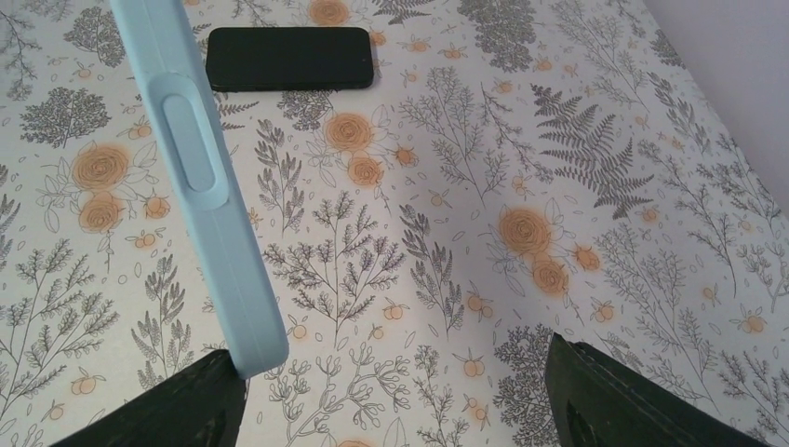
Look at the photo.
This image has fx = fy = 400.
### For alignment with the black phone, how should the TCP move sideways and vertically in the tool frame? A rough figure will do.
It needs 0.13 metres left and 0.05 metres up.

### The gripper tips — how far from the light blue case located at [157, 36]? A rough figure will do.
Distance is 0.09 metres.

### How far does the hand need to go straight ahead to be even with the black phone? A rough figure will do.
That'd be 0.31 metres.

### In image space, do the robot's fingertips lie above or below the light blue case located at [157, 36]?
In the 2D image, the robot's fingertips are below the light blue case located at [157, 36].

